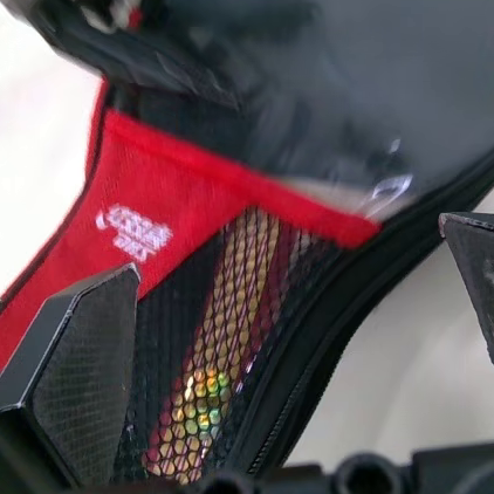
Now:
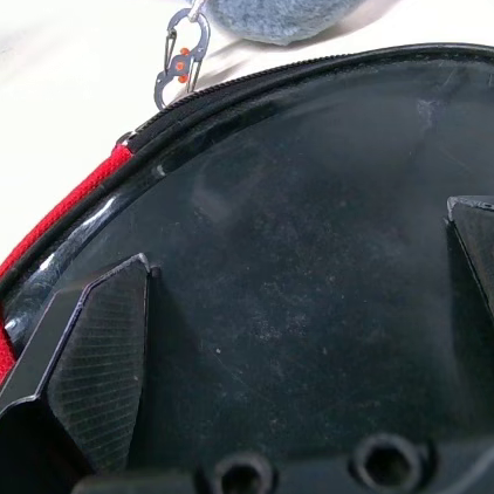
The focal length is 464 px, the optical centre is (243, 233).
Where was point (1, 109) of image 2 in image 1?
[4, 65]
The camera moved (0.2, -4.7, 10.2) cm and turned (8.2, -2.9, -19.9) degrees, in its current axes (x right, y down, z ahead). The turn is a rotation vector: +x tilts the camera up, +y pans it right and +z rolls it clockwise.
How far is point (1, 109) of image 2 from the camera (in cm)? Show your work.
Match in image 1: (4, 65)
Lens distortion: small
Corrected for the turn = (4, 65) rotated by (-8.2, 2.9, 19.9) degrees = (98, 77)
Parallax in x = 98 - 1 = 97 px
Pixels from centre = 98 - 243 = -145 px
Depth = (focal length * move right - pixels from centre * move ahead) / parallax = (464 * 0.2 - (-145) * 10.2) / 97 = (92.8 - (-1479)) / 97 = 1571.8 / 97 = 16.2 cm
